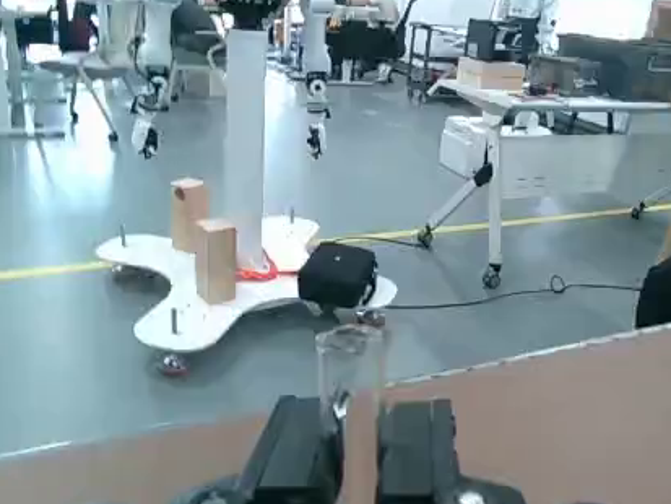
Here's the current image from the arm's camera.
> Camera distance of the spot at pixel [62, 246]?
2.61 meters
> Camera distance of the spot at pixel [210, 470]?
0.48 meters
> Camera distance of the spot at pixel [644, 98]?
2.44 meters
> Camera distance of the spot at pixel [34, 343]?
1.98 meters
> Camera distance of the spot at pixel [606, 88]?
2.49 meters
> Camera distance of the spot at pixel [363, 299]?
2.05 meters
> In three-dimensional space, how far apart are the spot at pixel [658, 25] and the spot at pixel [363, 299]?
2.09 meters
